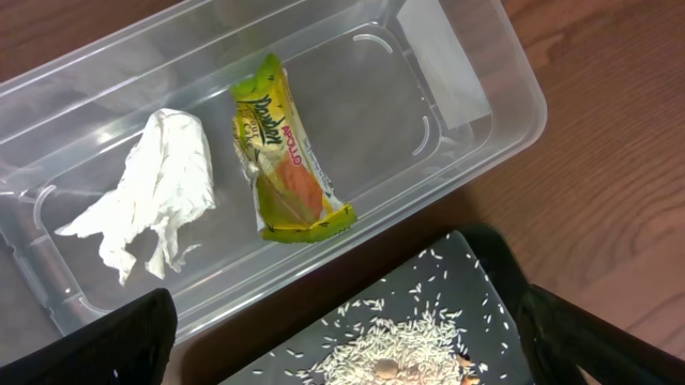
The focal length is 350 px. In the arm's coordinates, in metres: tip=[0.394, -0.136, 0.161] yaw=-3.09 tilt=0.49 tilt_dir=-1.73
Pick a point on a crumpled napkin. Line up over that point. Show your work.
Crumpled napkin: at (161, 198)
Where the gripper would land: (316, 249)
Error right in the picture ≈ -0.097 m
Error up in the picture ≈ 0.035 m
Picture right, in the arm's axes = (cos(yaw), sin(yaw)) = (cos(-3.09), sin(-3.09)) = (-0.999, -0.052)
Picture up, in the arm's axes = (-sin(yaw), cos(yaw)) = (0.052, -0.999)
Move = error right × picture right + error up × picture up = -0.097 × (-0.999, -0.052) + 0.035 × (0.052, -0.999) = (0.099, -0.030) m
Goal = tip + move = (0.394, -0.136) + (0.099, -0.030) = (0.493, -0.166) m
Distance to move = √(0.099² + (-0.030)²) = 0.103 m
Lined up to begin with (within 0.02 m)? 0.103 ≥ 0.02, so no
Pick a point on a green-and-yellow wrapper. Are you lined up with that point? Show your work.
Green-and-yellow wrapper: at (280, 155)
Where the gripper would land: (316, 249)
Error right in the picture ≈ -0.023 m
Error up in the picture ≈ 0.060 m
Picture right, in the arm's axes = (cos(yaw), sin(yaw)) = (cos(-3.09), sin(-3.09)) = (-0.999, -0.052)
Picture up, in the arm's axes = (-sin(yaw), cos(yaw)) = (0.052, -0.999)
Move = error right × picture right + error up × picture up = -0.023 × (-0.999, -0.052) + 0.060 × (0.052, -0.999) = (0.026, -0.059) m
Goal = tip + move = (0.394, -0.136) + (0.026, -0.059) = (0.420, -0.195) m
Distance to move = √(0.026² + (-0.059)²) = 0.064 m
Lined up (within 0.02 m)? 0.064 ≥ 0.02, so no
